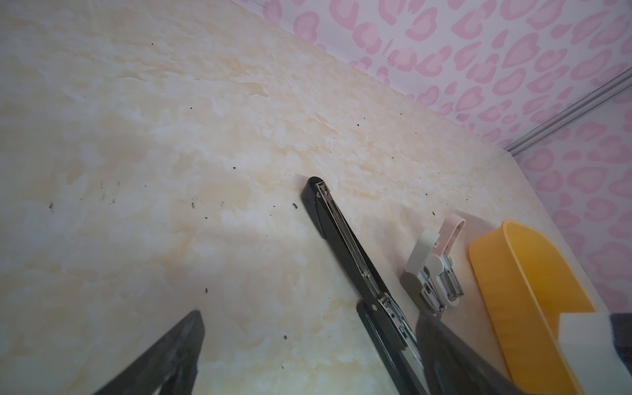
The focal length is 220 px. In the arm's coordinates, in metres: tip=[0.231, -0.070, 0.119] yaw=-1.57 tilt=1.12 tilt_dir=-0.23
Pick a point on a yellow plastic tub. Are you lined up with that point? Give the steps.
Yellow plastic tub: pixel (532, 301)
Where the gripper would land if lowered straight down: (244, 341)
Error right in the image ≈ 0.326 m
Error up in the image ≈ 0.041 m
Image right, in the arm's axes = (cos(yaw), sin(yaw)) = (cos(-1.57), sin(-1.57)) = (0.001, -1.000)
Image up, in the arm's axes = (-sin(yaw), cos(yaw)) = (1.000, 0.001)
Move = error right × image right + error up × image up = 0.326 × (0.001, -1.000) + 0.041 × (1.000, 0.001) = (0.041, -0.326) m
New position = tip + move = (0.231, -0.070) + (0.041, -0.326) = (0.272, -0.396) m
Length of the move = √(0.041² + (-0.326)²) = 0.329 m
Lined up (within 0.02 m)? 0.329 ≥ 0.02, so no
